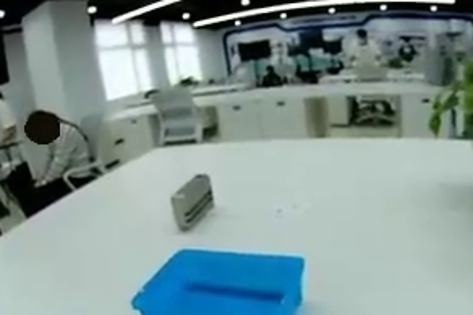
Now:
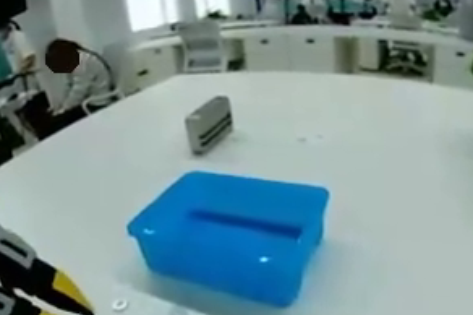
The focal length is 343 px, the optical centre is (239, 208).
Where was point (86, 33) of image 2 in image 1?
[64, 103]
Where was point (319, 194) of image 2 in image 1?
[297, 262]
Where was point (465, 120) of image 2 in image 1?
[429, 172]
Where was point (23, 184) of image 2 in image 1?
[18, 259]
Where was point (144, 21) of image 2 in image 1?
[119, 90]
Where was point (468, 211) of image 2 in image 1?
[433, 260]
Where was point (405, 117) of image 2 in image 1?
[373, 177]
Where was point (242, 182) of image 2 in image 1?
[228, 257]
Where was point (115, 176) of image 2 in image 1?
[110, 252]
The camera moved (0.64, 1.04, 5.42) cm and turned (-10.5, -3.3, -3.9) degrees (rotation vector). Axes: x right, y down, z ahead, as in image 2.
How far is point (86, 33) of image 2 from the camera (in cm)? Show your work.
In image 1: (64, 103)
Lens distortion: too large to triangulate
Depth ~ 340.4 cm
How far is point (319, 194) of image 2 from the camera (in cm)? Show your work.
In image 1: (297, 262)
Lens distortion: small
With the camera's turn undone = (297, 262) rotated by (10.5, 3.3, 3.9) degrees = (315, 203)
Shift in y = 203 - 194 = 9 px, too small to triangulate
Depth ~ 33.2 cm
